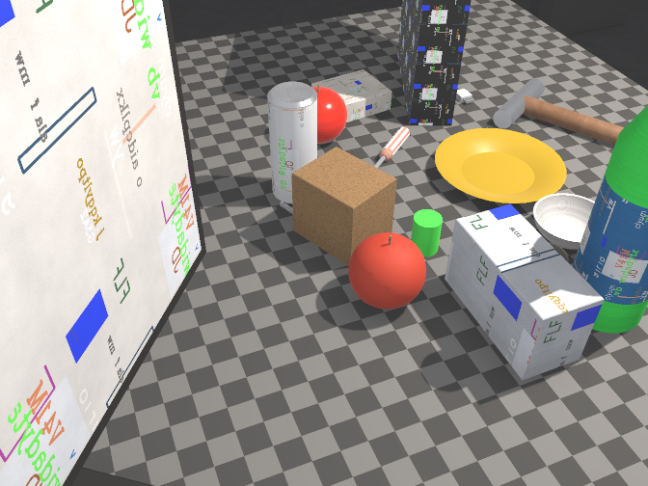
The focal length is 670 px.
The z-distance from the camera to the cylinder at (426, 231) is 691 mm.
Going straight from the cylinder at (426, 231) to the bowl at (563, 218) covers 178 mm.
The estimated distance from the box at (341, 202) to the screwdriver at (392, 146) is 217 mm.
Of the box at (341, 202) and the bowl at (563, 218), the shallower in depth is the box.
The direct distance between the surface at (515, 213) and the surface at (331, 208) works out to 180 mm.
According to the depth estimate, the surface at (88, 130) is 351 mm from the camera.
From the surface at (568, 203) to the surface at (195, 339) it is 438 mm.
